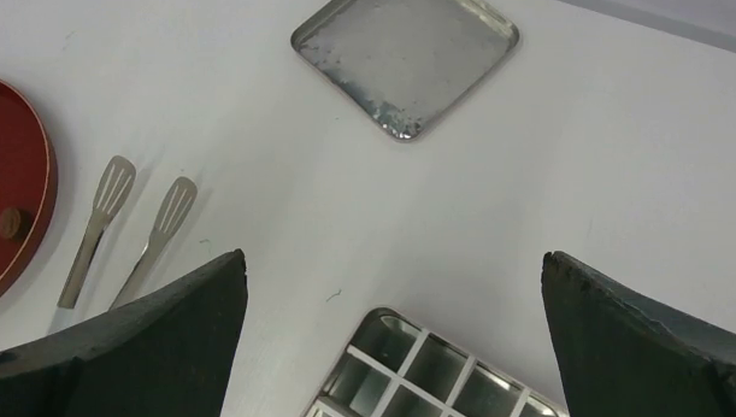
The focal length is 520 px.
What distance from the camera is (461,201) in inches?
19.34

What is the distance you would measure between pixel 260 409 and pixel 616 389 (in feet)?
1.30

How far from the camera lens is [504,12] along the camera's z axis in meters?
0.56

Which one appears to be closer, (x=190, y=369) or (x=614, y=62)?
(x=190, y=369)

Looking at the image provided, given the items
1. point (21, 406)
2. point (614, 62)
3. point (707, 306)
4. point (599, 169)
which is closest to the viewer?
point (21, 406)

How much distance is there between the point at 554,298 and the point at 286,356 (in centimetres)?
36.0

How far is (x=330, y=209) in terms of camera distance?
0.50 metres

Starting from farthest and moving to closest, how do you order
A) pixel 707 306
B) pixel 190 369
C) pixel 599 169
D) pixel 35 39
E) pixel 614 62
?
pixel 35 39, pixel 614 62, pixel 599 169, pixel 707 306, pixel 190 369

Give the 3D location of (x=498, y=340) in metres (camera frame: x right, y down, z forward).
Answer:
(0.113, 0.114, 0.444)

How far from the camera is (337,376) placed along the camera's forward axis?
0.41 m

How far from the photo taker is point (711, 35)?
0.54m

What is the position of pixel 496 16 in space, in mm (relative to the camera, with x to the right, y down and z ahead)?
(141, -210, 558)

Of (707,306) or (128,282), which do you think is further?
(128,282)

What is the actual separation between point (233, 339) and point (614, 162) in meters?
0.45

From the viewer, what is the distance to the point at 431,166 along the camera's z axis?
1.662ft

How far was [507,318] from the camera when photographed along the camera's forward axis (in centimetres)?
45.0

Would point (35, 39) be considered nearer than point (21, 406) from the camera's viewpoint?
No

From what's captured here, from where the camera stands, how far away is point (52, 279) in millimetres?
504

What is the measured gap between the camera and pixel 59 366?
7.3cm

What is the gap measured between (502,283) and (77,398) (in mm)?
421

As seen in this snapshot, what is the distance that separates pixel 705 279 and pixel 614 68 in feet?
0.75

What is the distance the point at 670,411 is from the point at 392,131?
1.502ft

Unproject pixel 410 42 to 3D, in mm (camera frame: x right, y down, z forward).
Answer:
(46, -179, 559)
